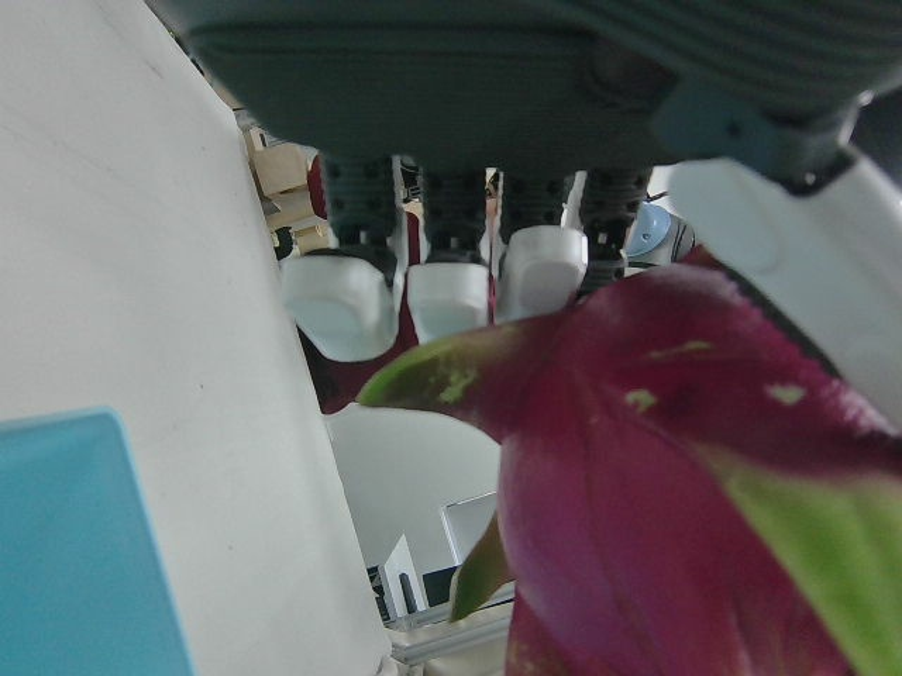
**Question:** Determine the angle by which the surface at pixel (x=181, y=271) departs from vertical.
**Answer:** 90 deg

